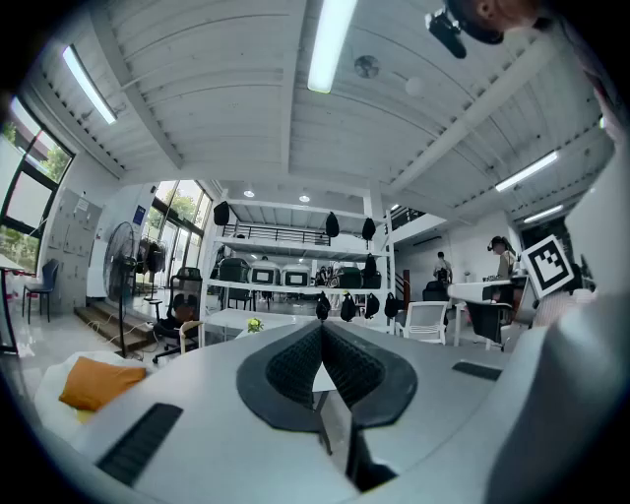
(1) Say whether the spot at pixel column 391, row 148 sits closer to the lens than the spot at pixel column 408, row 318 does. Write 1 for yes and 0 for no.
Solution: 0
(2) As seen in the photo, which lies farther from the camera: the spot at pixel column 346, row 215 or the spot at pixel column 350, row 158?
Solution: the spot at pixel column 350, row 158
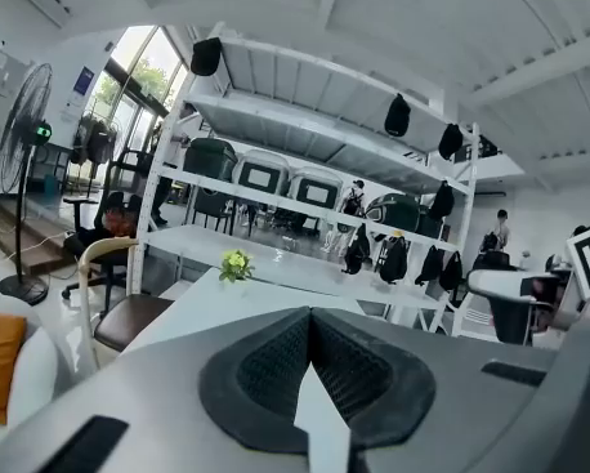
(3) Say whether the spot at pixel column 193, row 182 sits closer to the lens than the spot at pixel column 483, row 182 does. Write 1 for yes and 0 for no.
Solution: 1
(4) As seen in the photo, which lies farther from the camera: the spot at pixel column 419, row 89 or the spot at pixel column 389, row 290?
Solution: the spot at pixel column 419, row 89
